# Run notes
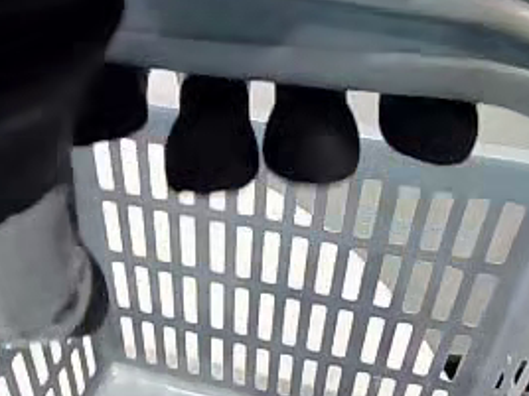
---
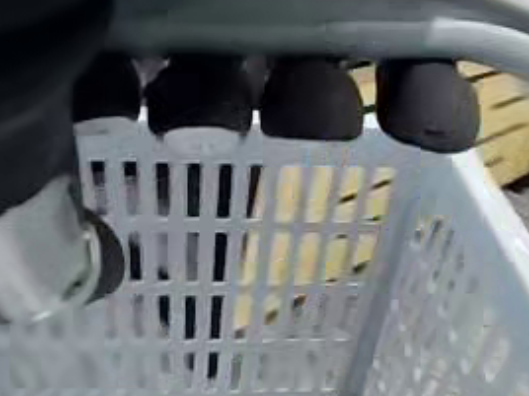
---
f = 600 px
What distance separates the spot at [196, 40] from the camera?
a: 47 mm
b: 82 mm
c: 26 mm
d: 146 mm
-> b: 82 mm
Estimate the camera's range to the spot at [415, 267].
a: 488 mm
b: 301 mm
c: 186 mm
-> b: 301 mm
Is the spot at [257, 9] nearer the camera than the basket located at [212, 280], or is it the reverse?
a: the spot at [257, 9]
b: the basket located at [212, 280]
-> a: the spot at [257, 9]
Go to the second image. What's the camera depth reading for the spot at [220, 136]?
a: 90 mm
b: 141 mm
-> a: 90 mm
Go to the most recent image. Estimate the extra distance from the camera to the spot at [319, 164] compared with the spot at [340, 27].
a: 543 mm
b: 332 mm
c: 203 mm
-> c: 203 mm
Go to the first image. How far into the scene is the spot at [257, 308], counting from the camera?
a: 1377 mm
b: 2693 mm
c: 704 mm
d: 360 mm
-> d: 360 mm
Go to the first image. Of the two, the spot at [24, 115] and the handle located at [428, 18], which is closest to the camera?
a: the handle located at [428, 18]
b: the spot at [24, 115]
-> b: the spot at [24, 115]
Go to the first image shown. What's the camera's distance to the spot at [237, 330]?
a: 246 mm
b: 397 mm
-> b: 397 mm
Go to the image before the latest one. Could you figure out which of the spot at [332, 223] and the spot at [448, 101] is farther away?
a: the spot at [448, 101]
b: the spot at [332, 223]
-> b: the spot at [332, 223]
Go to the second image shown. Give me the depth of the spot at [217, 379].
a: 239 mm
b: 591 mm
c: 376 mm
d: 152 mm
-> c: 376 mm
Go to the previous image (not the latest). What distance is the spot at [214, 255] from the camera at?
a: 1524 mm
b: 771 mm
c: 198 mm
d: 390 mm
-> d: 390 mm
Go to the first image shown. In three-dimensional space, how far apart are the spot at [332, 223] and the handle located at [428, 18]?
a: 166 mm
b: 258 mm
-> b: 258 mm
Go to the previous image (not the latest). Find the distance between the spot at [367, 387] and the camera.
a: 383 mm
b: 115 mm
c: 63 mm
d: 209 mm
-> a: 383 mm
